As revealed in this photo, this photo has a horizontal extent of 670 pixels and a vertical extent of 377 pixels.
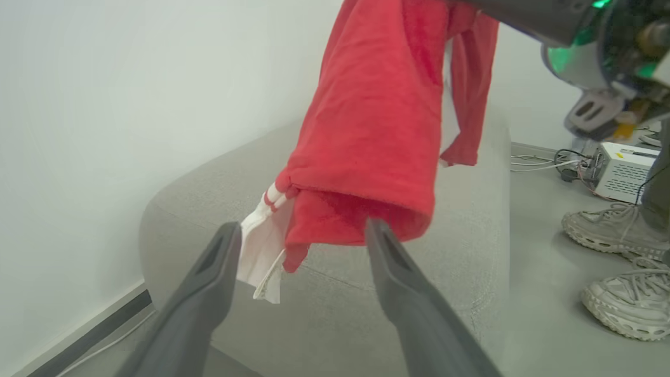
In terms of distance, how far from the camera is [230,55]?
0.735 metres

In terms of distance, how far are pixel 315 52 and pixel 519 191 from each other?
926 millimetres

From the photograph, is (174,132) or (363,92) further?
(174,132)

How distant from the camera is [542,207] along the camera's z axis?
3.744ft

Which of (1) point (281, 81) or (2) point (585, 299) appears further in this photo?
(1) point (281, 81)

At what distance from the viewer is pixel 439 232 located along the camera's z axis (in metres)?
0.393

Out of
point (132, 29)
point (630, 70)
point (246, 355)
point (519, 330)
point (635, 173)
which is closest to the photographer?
point (630, 70)

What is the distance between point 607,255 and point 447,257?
854 millimetres

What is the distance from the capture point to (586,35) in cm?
13.6

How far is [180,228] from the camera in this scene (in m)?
0.435

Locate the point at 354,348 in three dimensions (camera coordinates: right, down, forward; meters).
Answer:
(0.022, 0.179, 0.337)

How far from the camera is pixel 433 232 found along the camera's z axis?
392 mm

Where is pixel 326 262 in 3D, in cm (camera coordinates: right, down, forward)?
(-0.9, 8.7, 36.3)

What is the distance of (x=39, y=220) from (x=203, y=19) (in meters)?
0.493

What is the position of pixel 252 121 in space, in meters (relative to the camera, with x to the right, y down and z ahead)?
(-0.237, -0.194, 0.889)

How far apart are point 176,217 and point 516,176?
1.341 m

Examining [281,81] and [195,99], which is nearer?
[195,99]

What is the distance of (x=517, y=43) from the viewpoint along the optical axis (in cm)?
134.9

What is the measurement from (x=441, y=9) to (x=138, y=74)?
22.97 inches

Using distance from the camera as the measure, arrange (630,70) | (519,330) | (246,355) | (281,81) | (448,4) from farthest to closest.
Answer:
(281,81)
(519,330)
(246,355)
(448,4)
(630,70)

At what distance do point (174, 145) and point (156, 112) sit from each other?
87mm

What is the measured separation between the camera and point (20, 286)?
0.445 metres

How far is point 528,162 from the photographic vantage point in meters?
1.465
